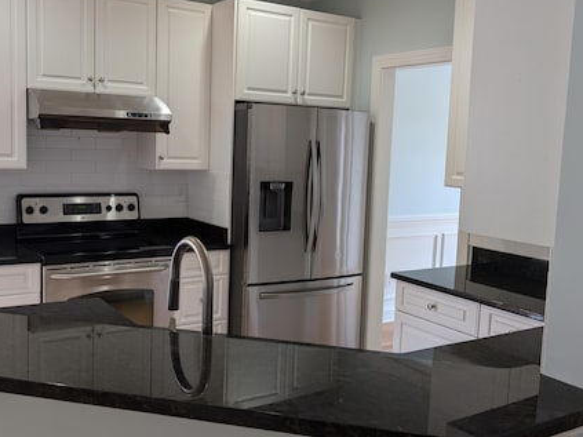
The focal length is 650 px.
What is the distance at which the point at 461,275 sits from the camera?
10.9 feet

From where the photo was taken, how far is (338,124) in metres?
3.97

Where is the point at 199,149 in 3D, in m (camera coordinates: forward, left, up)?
(4.05, 0.58, 0.43)

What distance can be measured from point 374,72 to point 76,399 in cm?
343

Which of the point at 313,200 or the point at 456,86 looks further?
the point at 313,200

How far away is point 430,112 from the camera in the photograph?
5918mm

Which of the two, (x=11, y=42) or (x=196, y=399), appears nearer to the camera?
(x=196, y=399)

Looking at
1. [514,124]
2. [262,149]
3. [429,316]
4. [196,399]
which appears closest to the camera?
[196,399]

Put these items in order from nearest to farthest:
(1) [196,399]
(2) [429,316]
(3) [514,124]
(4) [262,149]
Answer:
(1) [196,399] → (3) [514,124] → (2) [429,316] → (4) [262,149]

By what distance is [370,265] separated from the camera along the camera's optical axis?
4308 millimetres

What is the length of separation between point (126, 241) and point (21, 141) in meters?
0.83

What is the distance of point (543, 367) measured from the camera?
129 centimetres

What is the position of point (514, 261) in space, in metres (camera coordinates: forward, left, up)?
(3.36, -1.15, -0.22)

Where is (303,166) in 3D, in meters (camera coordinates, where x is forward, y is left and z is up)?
(3.89, -0.07, 0.31)

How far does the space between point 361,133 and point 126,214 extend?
1.59m

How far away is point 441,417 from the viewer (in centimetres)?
104

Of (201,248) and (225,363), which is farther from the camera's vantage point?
(201,248)

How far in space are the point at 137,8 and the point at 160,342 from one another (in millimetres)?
2876

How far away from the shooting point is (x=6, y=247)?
3.59 m

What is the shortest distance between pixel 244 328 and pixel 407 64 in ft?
6.17

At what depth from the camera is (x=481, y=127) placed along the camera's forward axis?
1502 millimetres

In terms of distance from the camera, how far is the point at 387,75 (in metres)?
4.13

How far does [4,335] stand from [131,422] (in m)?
0.32
